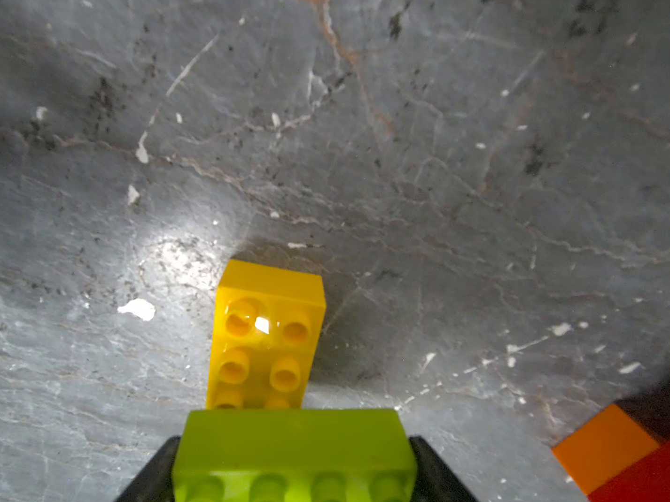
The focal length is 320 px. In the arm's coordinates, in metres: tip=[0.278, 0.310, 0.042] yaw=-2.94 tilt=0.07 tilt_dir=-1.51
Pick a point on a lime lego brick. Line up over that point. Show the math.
Lime lego brick: pixel (293, 476)
Spot straight below the gripper: (302, 452)
Offset right in the picture ≈ -0.003 m
Offset up in the picture ≈ 0.003 m
Picture right, in the arm's axes = (cos(yaw), sin(yaw)) = (cos(-2.94), sin(-2.94)) = (-0.980, -0.200)
Picture up, in the arm's axes = (-sin(yaw), cos(yaw)) = (0.200, -0.980)
Move = offset right × picture right + offset up × picture up = -0.003 × (-0.980, -0.200) + 0.003 × (0.200, -0.980) = (0.004, -0.002) m
New position = tip + move = (0.278, 0.310) + (0.004, -0.002) = (0.282, 0.308) m
Distance to move = √(0.004² + (-0.002)²) = 0.004 m
Already lined up (within 0.02 m)? 0.004 < 0.02, so yes
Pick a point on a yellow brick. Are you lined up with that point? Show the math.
Yellow brick: pixel (270, 341)
Spot straight below the gripper: (302, 452)
Offset right in the picture ≈ -0.010 m
Offset up in the picture ≈ 0.027 m
Picture right, in the arm's axes = (cos(yaw), sin(yaw)) = (cos(-2.94), sin(-2.94)) = (-0.980, -0.200)
Picture up, in the arm's axes = (-sin(yaw), cos(yaw)) = (0.200, -0.980)
Move = offset right × picture right + offset up × picture up = -0.010 × (-0.980, -0.200) + 0.027 × (0.200, -0.980) = (0.015, -0.024) m
New position = tip + move = (0.278, 0.310) + (0.015, -0.024) = (0.293, 0.286) m
Distance to move = √(0.015² + (-0.024)²) = 0.028 m
Lined up (within 0.02 m)? 0.028 ≥ 0.02, so no
